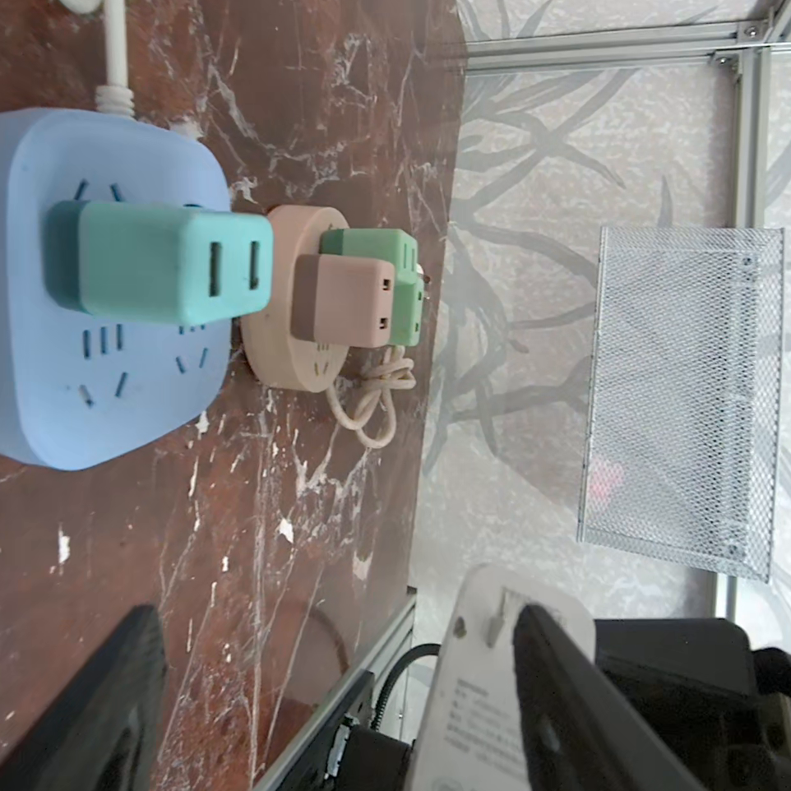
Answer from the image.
the plug seen at (344, 289) real width (mm) ... 50
depth to the beige round socket (mm) ... 292
more distant of the blue power strip / the plug seen at (344, 289) ... plug
